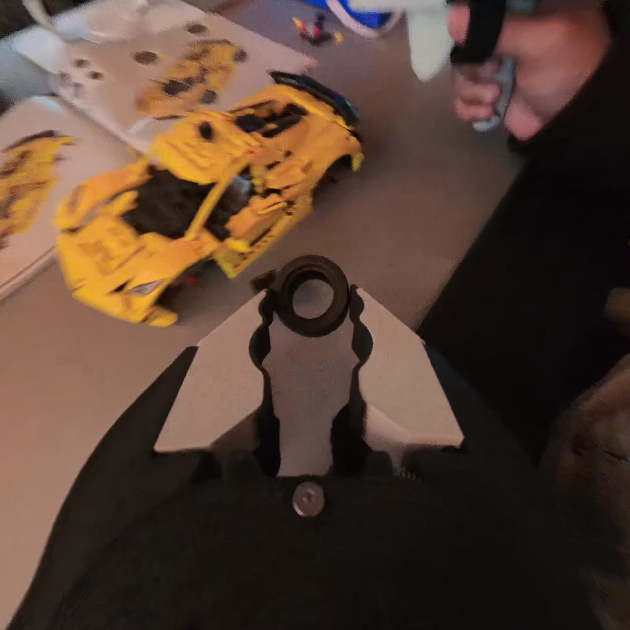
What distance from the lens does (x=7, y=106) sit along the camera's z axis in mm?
309

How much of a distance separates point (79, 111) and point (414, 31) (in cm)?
35.6

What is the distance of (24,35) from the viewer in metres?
0.366

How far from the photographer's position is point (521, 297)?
0.200 meters

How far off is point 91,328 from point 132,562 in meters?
0.233

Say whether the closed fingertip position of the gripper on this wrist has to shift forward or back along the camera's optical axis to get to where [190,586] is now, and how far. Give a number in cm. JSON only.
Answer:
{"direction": "back", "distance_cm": 11.3}

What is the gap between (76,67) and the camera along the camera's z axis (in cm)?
29.6

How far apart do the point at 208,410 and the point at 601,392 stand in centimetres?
27.4

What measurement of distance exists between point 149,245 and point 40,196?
0.171 meters

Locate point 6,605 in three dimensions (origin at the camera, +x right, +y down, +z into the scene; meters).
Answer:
(-0.180, 0.169, 0.154)

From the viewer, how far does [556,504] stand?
0.592 feet

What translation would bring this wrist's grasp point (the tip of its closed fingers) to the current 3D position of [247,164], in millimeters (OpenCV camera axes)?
(-53, -102, 52)

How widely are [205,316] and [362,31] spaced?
459 millimetres

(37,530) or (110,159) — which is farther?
(110,159)

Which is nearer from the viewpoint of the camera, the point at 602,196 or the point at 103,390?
the point at 103,390

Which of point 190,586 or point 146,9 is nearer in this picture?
point 190,586

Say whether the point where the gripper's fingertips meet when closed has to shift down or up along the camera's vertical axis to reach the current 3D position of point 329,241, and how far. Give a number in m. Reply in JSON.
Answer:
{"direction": "up", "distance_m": 0.054}

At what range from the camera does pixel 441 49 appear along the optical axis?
0.190 meters

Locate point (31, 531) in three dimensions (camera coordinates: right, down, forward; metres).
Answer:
(-0.179, 0.136, 0.167)

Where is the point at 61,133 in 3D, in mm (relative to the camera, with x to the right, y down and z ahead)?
(-265, -191, 277)

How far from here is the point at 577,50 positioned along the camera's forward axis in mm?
174

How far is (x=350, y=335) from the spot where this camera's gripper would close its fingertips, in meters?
0.074

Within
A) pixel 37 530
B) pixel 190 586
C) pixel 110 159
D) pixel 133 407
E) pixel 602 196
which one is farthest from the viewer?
pixel 110 159

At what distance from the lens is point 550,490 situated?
0.183 meters

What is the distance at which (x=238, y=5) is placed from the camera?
405mm

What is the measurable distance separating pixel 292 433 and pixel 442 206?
25.0 cm

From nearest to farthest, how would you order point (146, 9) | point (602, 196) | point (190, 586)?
point (190, 586) → point (602, 196) → point (146, 9)
